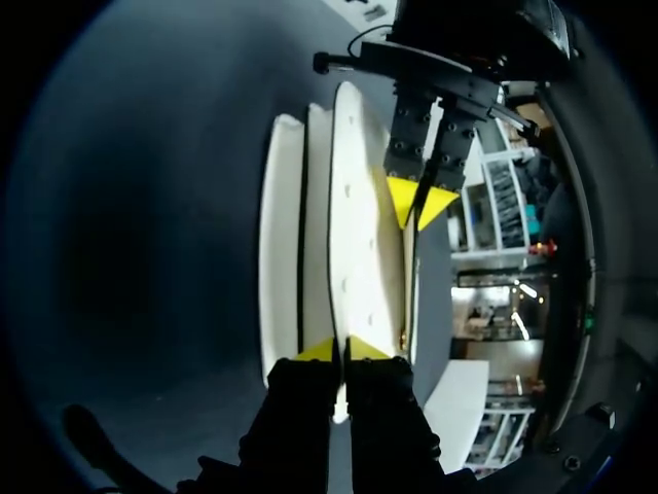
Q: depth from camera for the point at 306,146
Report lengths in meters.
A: ~0.154 meters.
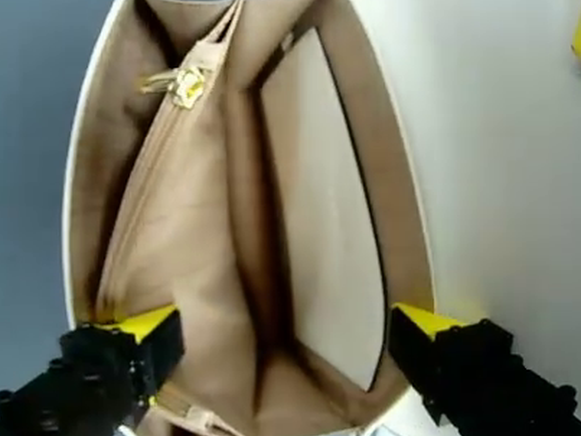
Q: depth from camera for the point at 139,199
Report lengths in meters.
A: ~0.086 meters.
